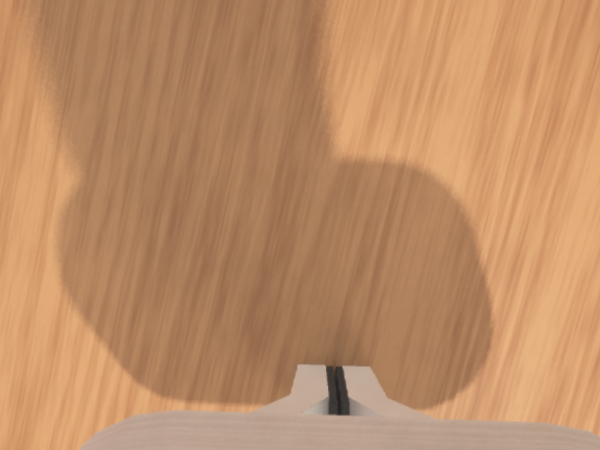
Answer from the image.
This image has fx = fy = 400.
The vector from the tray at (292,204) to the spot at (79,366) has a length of 9.8 centimetres.
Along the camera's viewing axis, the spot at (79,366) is 14.7 centimetres out.
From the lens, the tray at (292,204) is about 14.1 centimetres away.
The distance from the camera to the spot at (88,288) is 14.5 centimetres.
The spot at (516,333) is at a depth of 14.1 centimetres.
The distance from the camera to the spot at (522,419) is 14.3 centimetres.
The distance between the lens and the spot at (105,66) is 13.9 centimetres.
